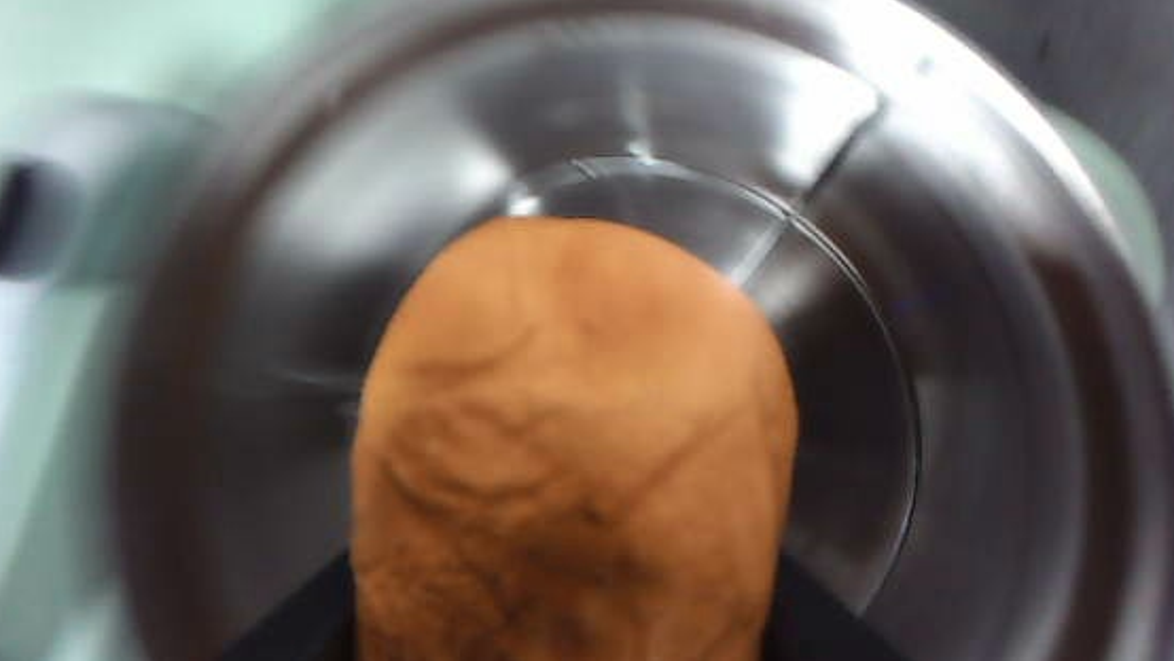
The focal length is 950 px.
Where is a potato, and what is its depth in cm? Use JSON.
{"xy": [571, 528], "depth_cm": 8.8}
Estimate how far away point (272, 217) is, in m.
0.155
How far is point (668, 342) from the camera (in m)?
0.092
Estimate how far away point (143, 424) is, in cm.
15.1
